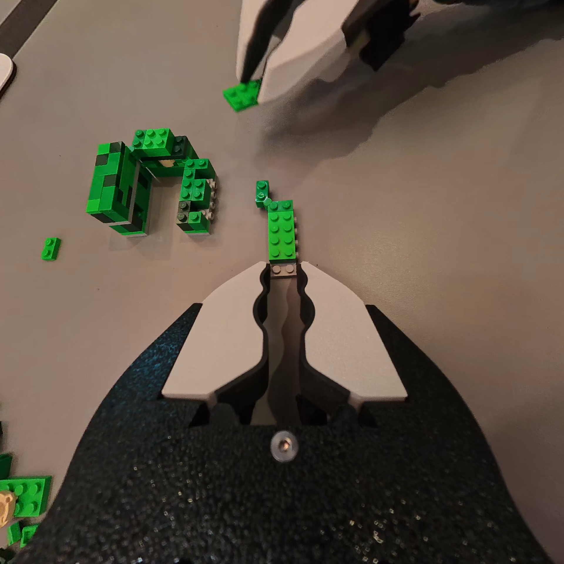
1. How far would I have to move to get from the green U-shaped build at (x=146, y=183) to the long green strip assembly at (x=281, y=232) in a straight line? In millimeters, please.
105
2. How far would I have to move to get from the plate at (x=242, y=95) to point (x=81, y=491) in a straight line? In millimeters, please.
190
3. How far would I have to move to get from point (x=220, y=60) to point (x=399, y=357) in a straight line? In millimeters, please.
270
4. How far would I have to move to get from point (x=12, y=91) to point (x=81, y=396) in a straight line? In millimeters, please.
292
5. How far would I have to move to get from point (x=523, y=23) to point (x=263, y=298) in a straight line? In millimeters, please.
299
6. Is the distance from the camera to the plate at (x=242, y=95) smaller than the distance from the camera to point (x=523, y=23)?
Yes.
